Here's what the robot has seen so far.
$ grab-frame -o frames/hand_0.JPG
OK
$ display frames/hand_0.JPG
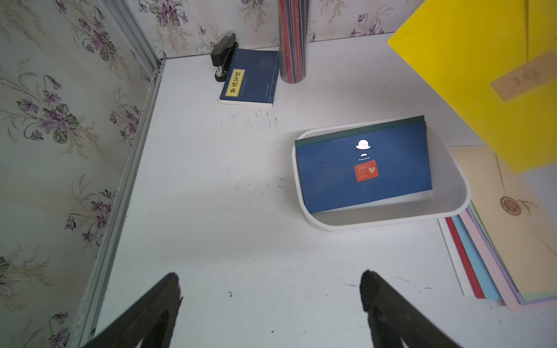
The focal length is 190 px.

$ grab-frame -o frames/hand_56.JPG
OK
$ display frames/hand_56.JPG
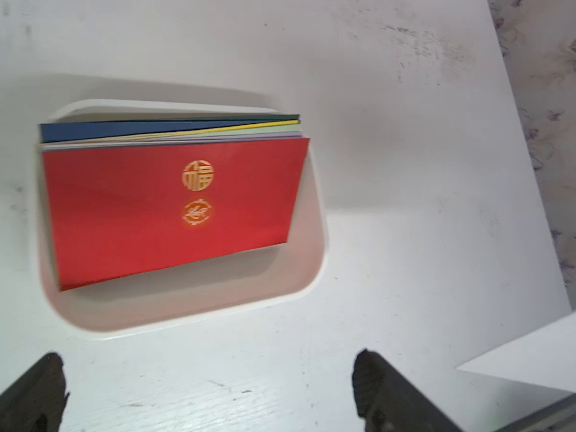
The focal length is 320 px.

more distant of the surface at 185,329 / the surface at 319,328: The surface at 319,328.
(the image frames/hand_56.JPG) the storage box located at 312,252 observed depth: 32.7 centimetres.
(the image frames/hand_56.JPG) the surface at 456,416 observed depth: 47.5 centimetres.
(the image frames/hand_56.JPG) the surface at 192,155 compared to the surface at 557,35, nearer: The surface at 192,155.
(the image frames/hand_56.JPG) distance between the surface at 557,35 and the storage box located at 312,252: 71.6 centimetres.
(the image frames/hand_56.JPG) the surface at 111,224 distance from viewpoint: 21.9 centimetres.
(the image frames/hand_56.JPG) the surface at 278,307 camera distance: 34.9 centimetres.
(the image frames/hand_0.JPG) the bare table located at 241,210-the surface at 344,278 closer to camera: The surface at 344,278.
